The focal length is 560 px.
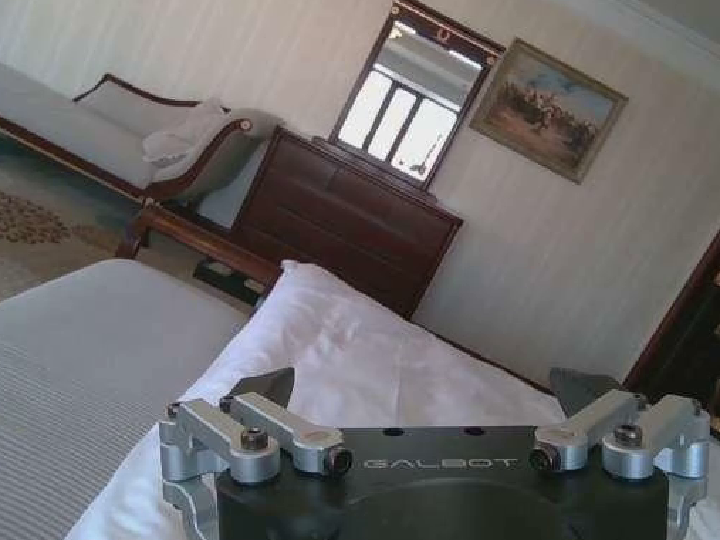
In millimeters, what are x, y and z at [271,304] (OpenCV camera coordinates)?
(-220, 87, 1433)

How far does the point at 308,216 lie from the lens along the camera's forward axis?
10.600 ft

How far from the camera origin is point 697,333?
11.427 feet

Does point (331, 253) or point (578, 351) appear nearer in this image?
point (331, 253)

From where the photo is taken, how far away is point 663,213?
351.6 centimetres

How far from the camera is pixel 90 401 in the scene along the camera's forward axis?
1015 mm

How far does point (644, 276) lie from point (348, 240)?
6.535 ft

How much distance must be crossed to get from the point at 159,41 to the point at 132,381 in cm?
304.3

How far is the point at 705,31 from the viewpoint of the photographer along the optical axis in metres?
3.18

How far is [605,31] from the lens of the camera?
3322 millimetres

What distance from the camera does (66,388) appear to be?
1.01m

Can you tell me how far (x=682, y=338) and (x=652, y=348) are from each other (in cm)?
19.4

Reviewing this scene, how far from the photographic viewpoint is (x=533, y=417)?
1.46m

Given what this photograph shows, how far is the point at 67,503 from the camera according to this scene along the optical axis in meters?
0.81

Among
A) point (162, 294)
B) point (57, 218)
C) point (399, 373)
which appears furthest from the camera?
point (57, 218)

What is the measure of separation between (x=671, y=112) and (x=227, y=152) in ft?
8.94

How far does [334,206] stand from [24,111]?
1.69 metres

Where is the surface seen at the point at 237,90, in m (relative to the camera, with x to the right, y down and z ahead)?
(-0.774, -1.144, 3.568)

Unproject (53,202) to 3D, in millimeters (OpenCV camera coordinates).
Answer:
(-1585, -351, 2970)

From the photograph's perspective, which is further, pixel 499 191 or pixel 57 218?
pixel 499 191

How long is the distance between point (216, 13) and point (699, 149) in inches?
125.04

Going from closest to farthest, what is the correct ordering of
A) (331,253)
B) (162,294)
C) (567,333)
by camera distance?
(162,294) → (331,253) → (567,333)

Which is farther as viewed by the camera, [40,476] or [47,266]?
[47,266]
